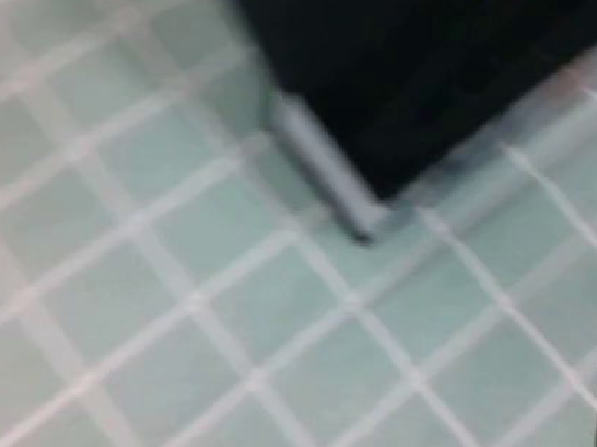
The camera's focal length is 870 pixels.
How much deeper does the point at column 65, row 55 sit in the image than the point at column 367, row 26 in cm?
5.2
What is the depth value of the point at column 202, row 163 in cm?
35.2
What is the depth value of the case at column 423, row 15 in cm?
32.0
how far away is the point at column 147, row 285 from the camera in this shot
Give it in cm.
33.3
